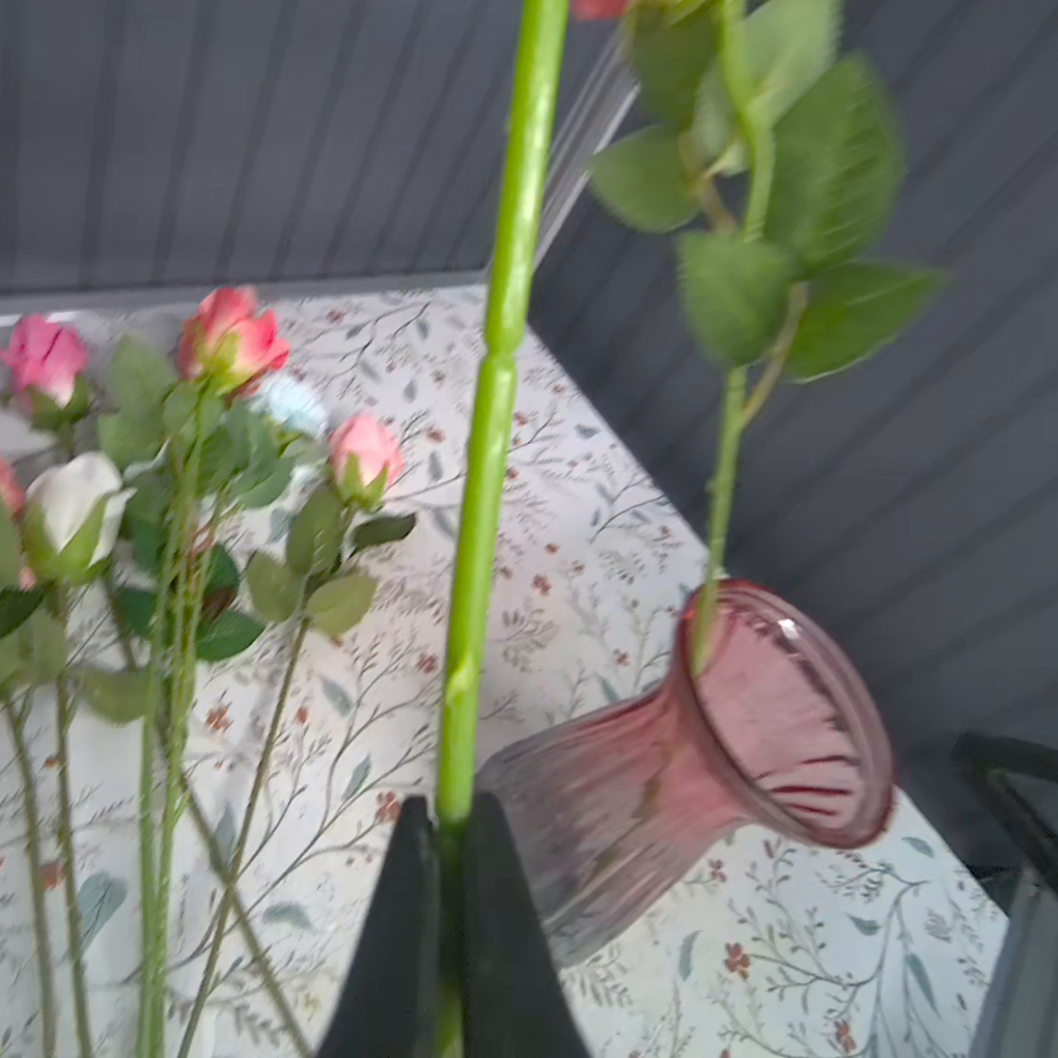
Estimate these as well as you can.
Q1. Should the photographer's focus distance for the pink rose at (233, 346) be set nearer or farther compared with that for the vase at (794, 775)?
1. farther
2. nearer
A1. 1.

Q2. On a mirror-reversed display of this view, which side of the rose stem at (12, 710) would the pink rose at (233, 346) show up on, left or right?
1. right
2. left
A2. 2.

Q3. Say someone nudges the vase at (794, 775) straight away from the middle of the picture. Would it slide right or left?
1. right
2. left
A3. 1.

Q4. If fog creeps into the image from the top edge, which of the pink rose at (233, 346) or the rose stem at (12, 710) is swallowed first?
1. the rose stem
2. the pink rose
A4. 2.

Q5. If this photo were flipped vertically, which side of the pink rose at (233, 346) would the vase at (794, 775) appear on, right or left?
1. left
2. right
A5. 2.

Q6. For the quickest grab of the rose stem at (12, 710), should the gripper parked at the left or right edge of the picture be used?
1. left
2. right
A6. 1.

